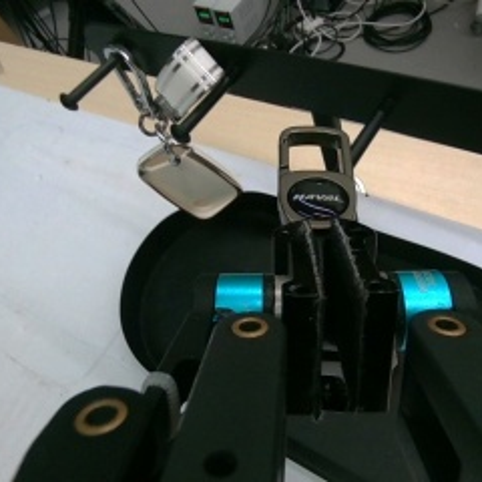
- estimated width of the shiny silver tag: 4 centimeters
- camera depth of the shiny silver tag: 29 centimeters
